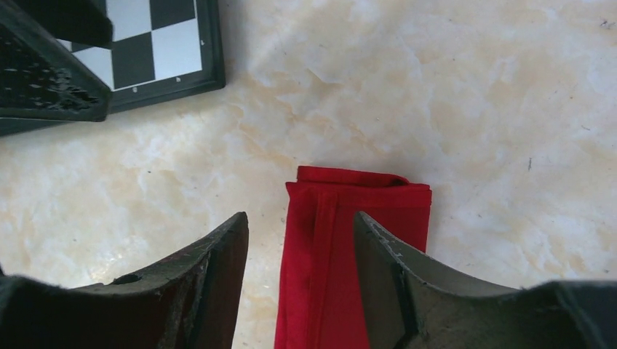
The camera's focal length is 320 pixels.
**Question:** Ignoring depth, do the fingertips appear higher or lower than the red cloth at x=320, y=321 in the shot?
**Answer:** Higher.

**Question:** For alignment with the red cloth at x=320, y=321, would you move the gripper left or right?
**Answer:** Right.

